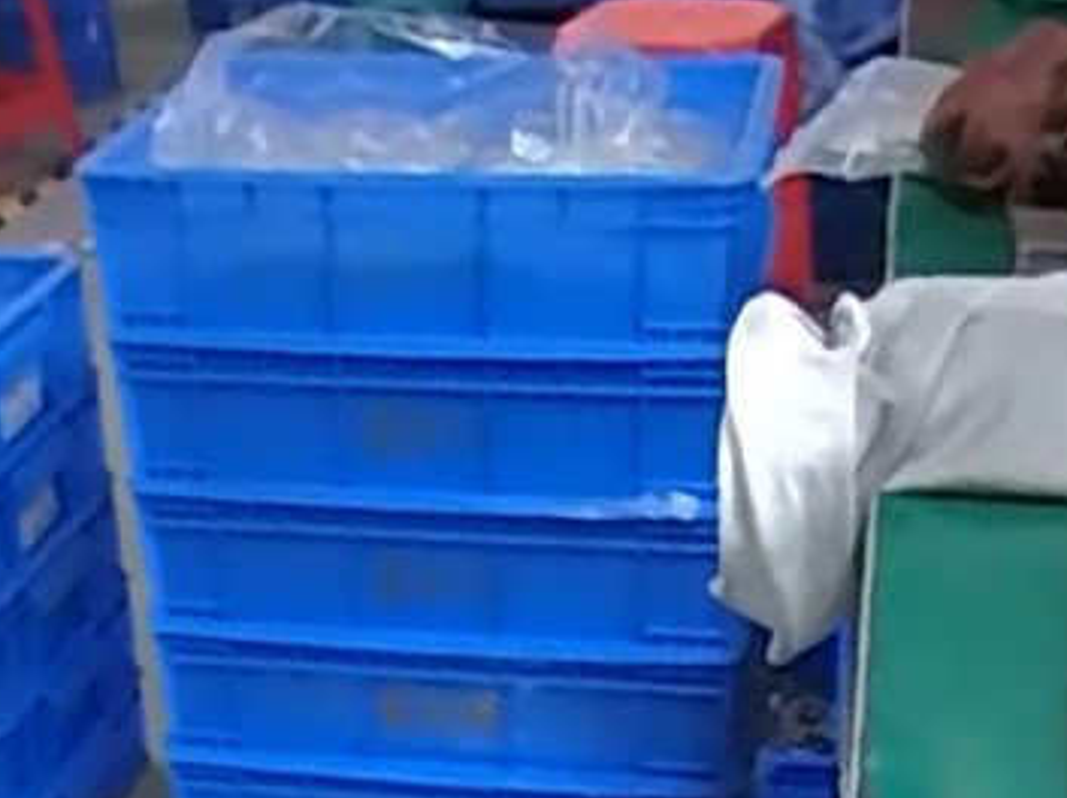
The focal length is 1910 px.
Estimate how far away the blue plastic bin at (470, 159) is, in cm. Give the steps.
Edges: (82, 168), (770, 208)
Real size ≈ 44.0 cm
Size in pixels = √((770 - 82)² + (208 - 168)²) = 689 px
Distance = focal length × real size / size in pixels = 1910 × 44.0 / 689 = 122.0 cm
